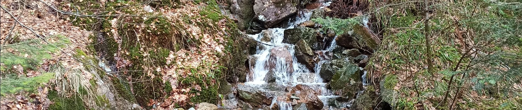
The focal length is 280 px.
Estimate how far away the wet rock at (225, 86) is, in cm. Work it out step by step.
Edge pixels: (223, 77), (223, 94)
Physical span: about 30.4 cm
Apparent span = 94 - 77 = 17 px
Distance = focal length * physical span / apparent span = 280 * 30.4 / 17 = 500.7 cm
